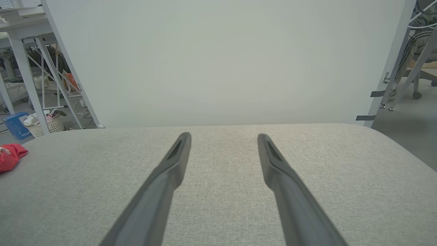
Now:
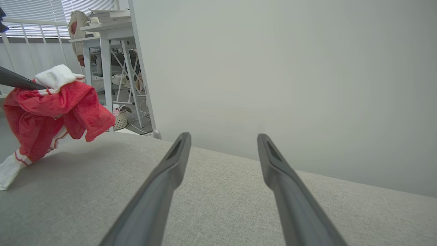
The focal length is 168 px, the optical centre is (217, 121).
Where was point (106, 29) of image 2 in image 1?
[15, 28]
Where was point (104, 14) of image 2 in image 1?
[11, 13]
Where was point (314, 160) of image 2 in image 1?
[236, 118]
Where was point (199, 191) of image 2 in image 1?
[145, 149]
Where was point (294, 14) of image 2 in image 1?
[197, 8]
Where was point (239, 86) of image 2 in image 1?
[168, 70]
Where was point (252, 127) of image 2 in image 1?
[187, 103]
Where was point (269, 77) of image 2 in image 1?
[190, 60]
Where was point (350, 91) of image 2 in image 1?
[247, 64]
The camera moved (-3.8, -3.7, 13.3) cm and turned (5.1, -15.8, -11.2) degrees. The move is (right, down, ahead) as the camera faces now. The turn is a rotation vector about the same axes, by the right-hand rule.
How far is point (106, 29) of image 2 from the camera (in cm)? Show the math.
Same point in image 1: (15, 28)
Lens distortion: too large to triangulate
Estimated depth ≈ 93.4 cm
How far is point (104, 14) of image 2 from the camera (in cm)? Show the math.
Same point in image 1: (11, 13)
Lens distortion: too large to triangulate
Estimated depth ≈ 78.4 cm
